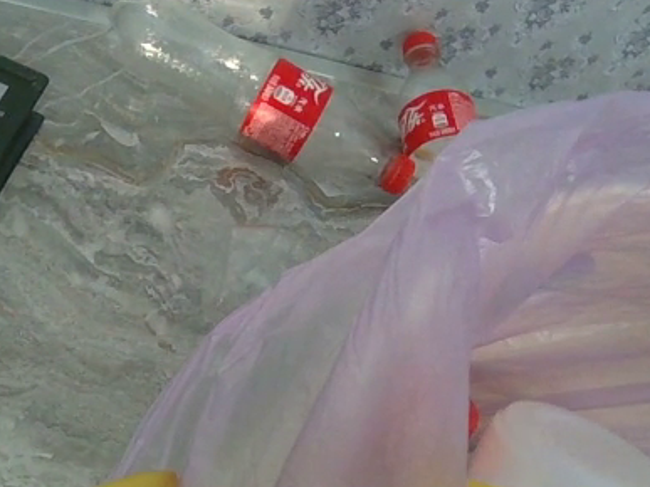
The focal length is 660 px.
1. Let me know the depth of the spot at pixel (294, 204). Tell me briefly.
I'd say 49.2 cm.
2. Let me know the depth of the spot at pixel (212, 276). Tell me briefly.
I'd say 43.3 cm.
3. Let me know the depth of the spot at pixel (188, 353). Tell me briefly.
I'd say 40.0 cm.
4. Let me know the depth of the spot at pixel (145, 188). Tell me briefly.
I'd say 44.4 cm.
